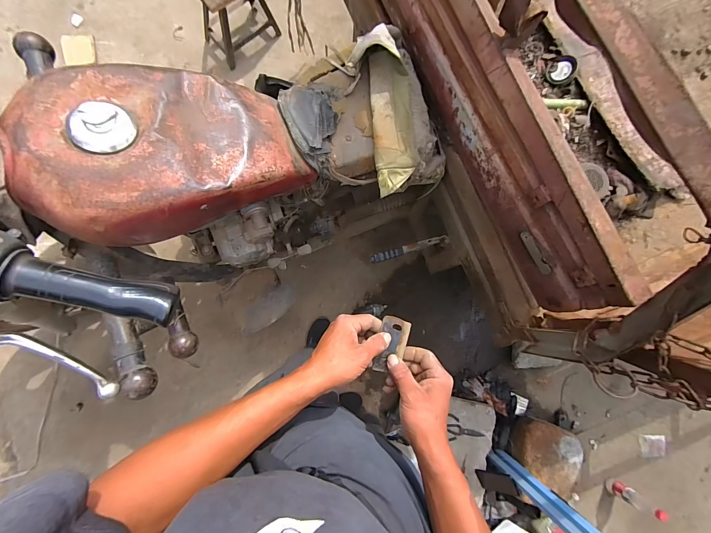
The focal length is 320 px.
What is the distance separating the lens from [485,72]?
21.46 inches

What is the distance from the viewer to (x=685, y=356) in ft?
1.606

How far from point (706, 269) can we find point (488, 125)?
38.2 centimetres

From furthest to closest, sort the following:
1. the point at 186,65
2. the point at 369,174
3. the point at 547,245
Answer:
the point at 186,65
the point at 369,174
the point at 547,245

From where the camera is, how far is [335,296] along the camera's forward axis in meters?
1.441

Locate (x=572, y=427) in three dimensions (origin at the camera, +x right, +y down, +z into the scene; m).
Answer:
(0.947, 0.705, 1.408)

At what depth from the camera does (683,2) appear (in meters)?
0.860

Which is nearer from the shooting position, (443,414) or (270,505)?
(270,505)

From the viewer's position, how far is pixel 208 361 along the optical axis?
1.365 meters

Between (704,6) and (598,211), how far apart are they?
0.874 meters

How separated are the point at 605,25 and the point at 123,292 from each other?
0.582 metres

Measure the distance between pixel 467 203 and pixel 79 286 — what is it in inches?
30.02

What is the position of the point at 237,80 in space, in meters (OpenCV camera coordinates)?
(-0.557, -0.877, 1.523)

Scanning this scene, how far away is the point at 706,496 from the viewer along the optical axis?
1.343 meters

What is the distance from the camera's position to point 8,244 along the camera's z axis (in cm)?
27.8

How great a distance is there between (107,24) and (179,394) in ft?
5.504

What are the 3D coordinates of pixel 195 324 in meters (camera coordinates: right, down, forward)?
(-0.677, 0.245, 1.366)

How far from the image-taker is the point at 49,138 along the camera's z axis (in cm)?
48.8

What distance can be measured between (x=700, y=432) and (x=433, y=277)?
4.211 ft

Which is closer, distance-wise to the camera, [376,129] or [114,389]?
[114,389]

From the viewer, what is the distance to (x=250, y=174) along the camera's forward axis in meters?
0.608

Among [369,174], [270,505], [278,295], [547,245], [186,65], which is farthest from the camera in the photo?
[186,65]

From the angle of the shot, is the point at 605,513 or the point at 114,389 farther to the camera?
the point at 605,513
